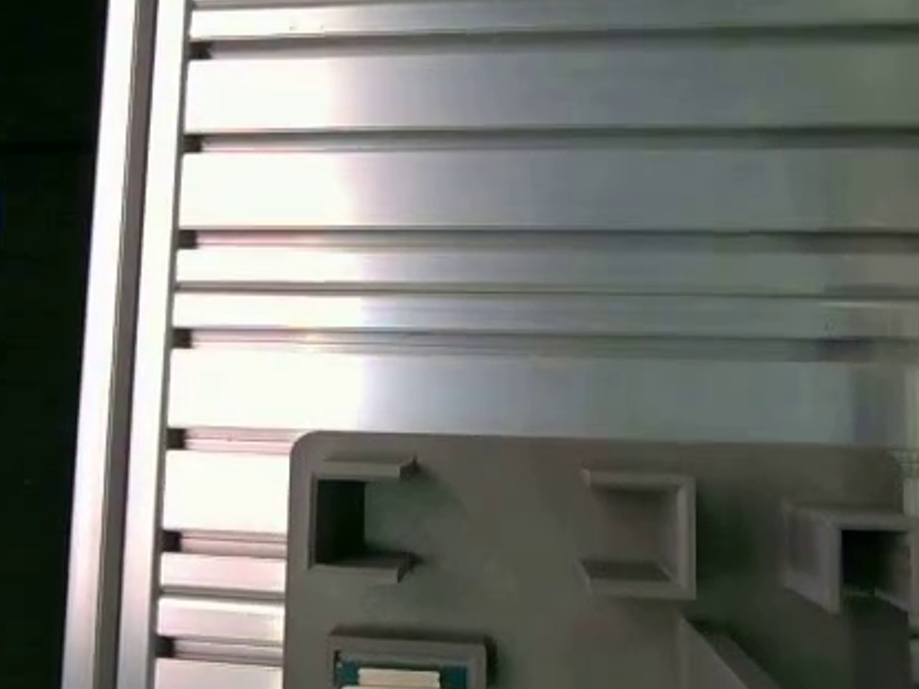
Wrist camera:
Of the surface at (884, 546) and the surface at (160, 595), the surface at (160, 595) is lower.
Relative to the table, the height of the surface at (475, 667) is 1.8 centimetres.
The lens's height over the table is 32.7 centimetres.
